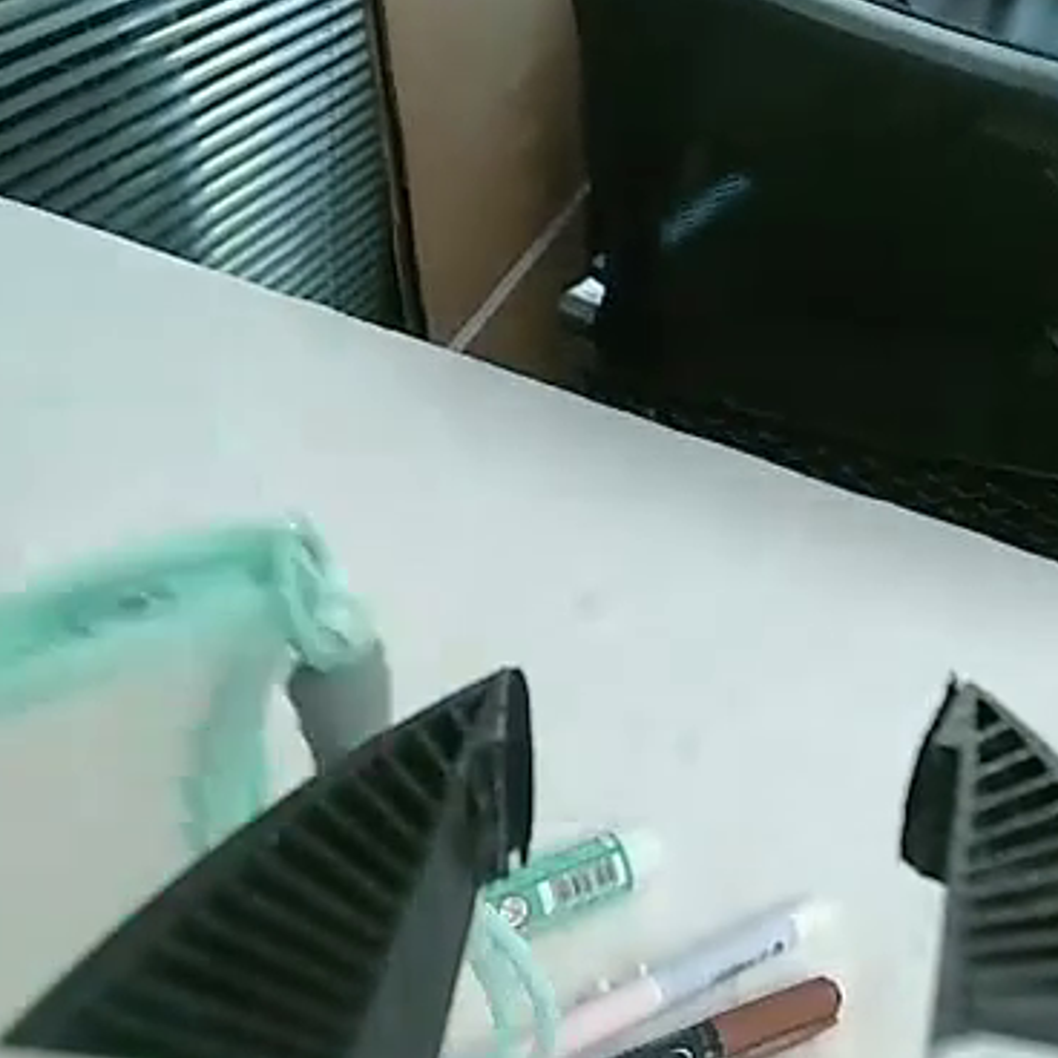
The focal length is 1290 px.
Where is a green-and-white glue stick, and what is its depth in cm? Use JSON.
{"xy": [593, 872], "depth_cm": 39.6}
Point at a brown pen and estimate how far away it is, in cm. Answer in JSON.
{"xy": [780, 1019], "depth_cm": 37.1}
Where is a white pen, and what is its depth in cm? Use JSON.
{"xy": [740, 947], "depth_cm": 39.3}
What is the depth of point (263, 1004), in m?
0.087
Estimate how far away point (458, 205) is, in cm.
124.1
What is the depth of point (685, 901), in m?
0.408
